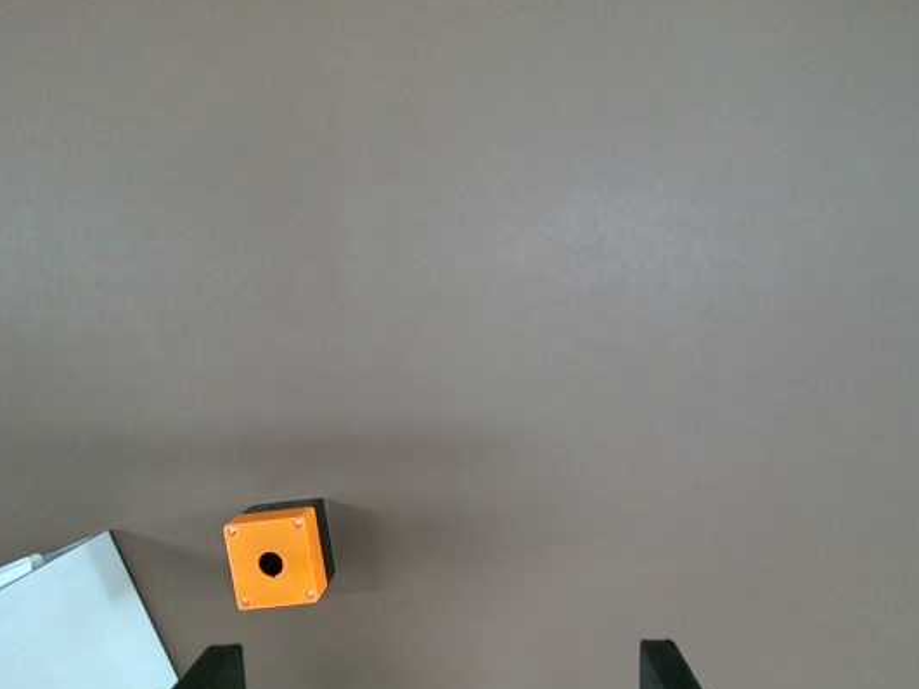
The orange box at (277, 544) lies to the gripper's left.
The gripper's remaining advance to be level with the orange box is 393 millimetres.
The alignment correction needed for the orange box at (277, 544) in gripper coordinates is 162 millimetres left and 100 millimetres down.
